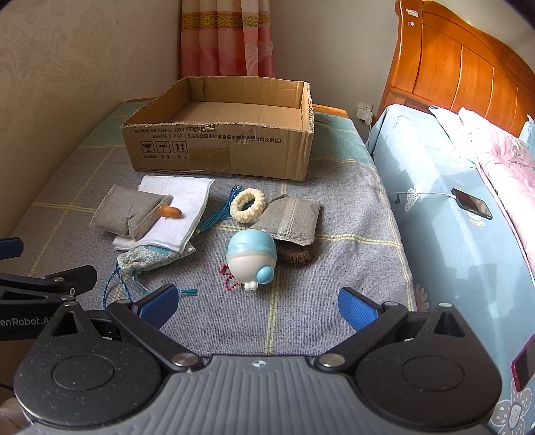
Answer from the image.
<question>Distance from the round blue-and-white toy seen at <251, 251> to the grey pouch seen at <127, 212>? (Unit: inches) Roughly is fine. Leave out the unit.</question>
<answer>6</answer>
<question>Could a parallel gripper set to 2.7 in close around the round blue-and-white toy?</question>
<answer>Yes</answer>
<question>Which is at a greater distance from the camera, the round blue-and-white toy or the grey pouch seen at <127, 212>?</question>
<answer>grey pouch</answer>
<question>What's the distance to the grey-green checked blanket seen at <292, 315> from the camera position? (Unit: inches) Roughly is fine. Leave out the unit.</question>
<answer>8</answer>
